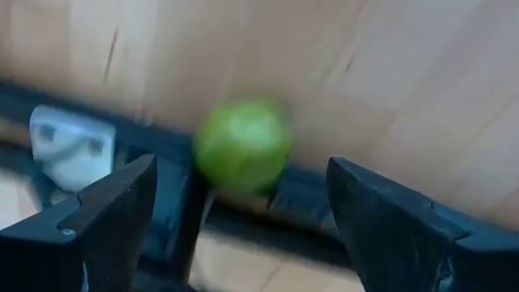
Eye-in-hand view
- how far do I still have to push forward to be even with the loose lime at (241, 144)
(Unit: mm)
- 56 millimeters
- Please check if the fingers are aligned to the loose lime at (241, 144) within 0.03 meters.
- yes
